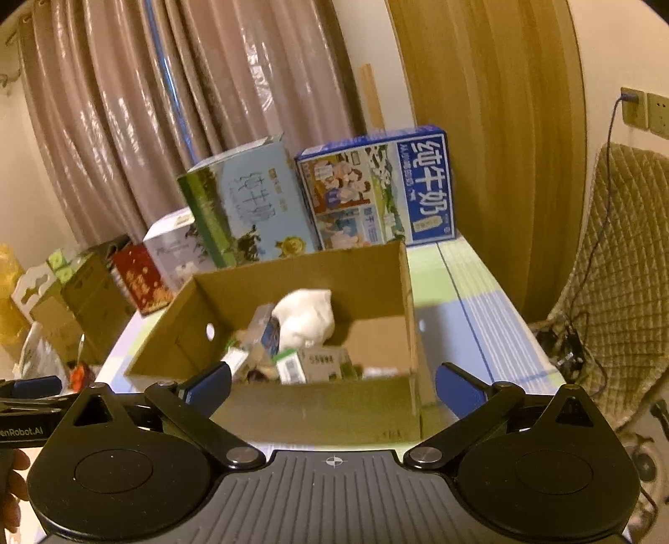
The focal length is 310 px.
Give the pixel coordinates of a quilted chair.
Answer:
[619, 272]

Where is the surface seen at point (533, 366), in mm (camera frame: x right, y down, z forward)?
(258, 100, 335)

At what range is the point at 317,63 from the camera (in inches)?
44.66

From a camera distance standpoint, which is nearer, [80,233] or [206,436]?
[206,436]

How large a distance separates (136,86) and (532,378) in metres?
1.830

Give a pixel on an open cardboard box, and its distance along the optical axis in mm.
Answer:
(318,414), 281 mm

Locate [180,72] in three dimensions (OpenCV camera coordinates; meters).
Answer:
(-0.709, -1.003, 1.062)

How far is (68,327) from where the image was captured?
3.037ft

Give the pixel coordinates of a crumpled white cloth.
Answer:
(307, 318)

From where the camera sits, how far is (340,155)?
1.743ft

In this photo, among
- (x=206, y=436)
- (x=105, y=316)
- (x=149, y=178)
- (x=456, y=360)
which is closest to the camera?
(x=206, y=436)

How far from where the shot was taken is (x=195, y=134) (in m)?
1.231

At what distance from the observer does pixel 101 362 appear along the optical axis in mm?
1027

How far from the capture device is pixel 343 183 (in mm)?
562

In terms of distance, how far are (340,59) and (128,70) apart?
1.068m

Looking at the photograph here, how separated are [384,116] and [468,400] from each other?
93.4cm

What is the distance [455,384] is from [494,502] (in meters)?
0.067

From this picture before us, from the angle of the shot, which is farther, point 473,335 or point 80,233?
point 80,233

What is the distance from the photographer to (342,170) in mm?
548

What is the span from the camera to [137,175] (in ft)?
4.313
